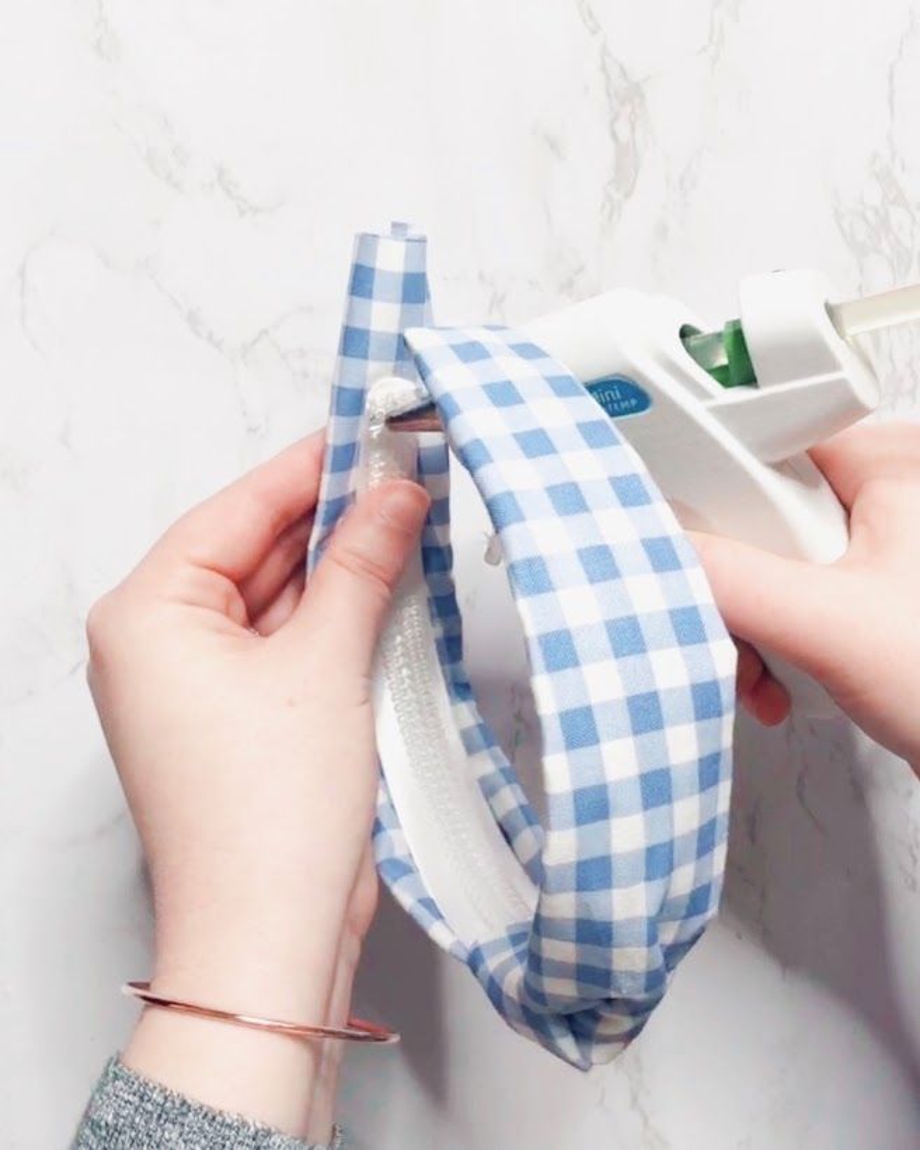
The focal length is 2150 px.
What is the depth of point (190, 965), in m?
0.474
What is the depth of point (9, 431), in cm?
56.0
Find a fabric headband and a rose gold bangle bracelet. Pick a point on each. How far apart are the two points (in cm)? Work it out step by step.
Fabric headband: at (584, 654), depth ≈ 43.3 cm
Rose gold bangle bracelet: at (265, 1024), depth ≈ 46.9 cm
Offset across the image ≈ 10.6 cm
Depth offset = 46.9 - 43.3 = 3.6 cm
Distance = √(offset across the image² + depth offset²) = √(10.6² + 3.6²) = 11.2 cm
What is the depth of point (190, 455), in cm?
57.0
